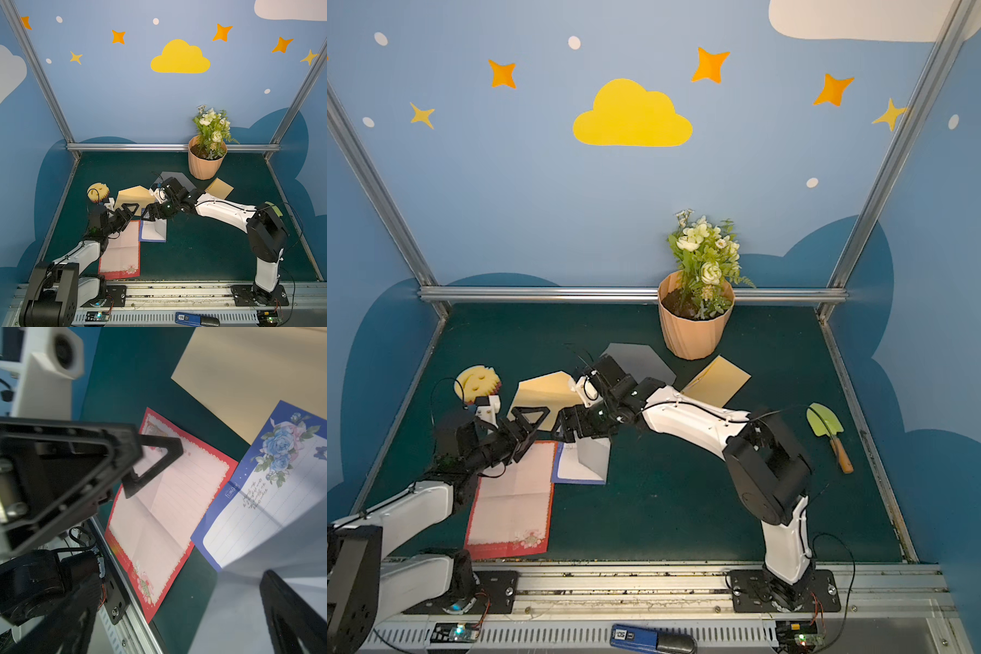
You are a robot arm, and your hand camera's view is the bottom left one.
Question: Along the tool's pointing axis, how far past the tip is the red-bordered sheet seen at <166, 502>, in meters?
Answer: It's 0.146 meters.

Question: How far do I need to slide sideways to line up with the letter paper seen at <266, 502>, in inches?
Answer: From here, 3.3 inches to the right.

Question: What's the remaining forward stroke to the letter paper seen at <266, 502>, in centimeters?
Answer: Estimated 8.0 centimeters.

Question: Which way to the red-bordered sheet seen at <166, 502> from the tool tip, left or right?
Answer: Left, judging by the image.

